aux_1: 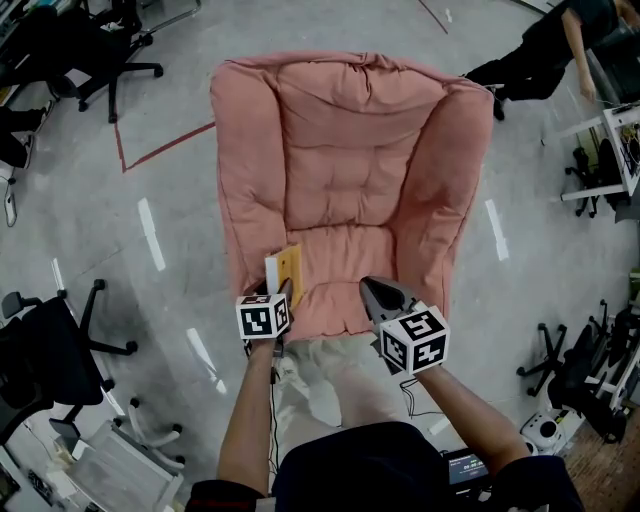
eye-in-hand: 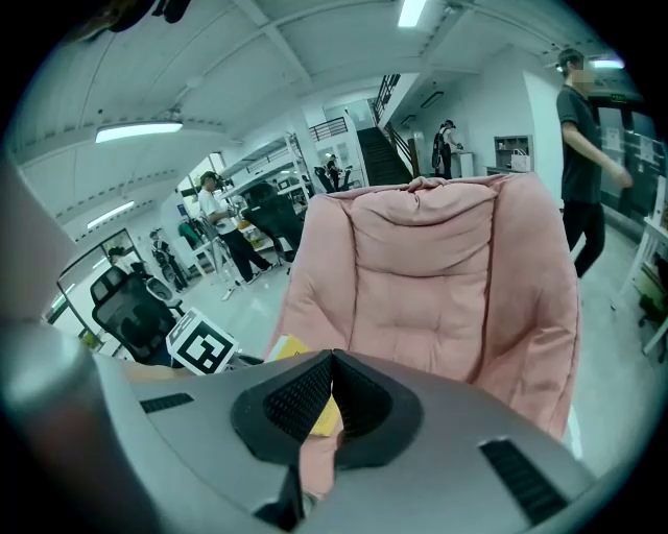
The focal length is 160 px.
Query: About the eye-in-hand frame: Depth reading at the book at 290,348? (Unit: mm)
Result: I'd estimate 270 millimeters.
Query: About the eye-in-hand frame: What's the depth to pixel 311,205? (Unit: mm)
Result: 448 millimeters.
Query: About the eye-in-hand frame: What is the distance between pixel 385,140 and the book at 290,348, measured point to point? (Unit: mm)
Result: The distance is about 5584 millimeters.
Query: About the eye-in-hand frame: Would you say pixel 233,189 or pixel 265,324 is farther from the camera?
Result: Pixel 233,189 is further away.
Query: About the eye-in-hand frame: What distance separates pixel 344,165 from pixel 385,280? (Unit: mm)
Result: Roughly 4926 millimeters in a straight line.
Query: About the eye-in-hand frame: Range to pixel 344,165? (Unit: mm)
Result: Close to 4141 millimeters.
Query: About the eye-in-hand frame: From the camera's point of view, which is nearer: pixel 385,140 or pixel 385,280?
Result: Pixel 385,280 is in front.
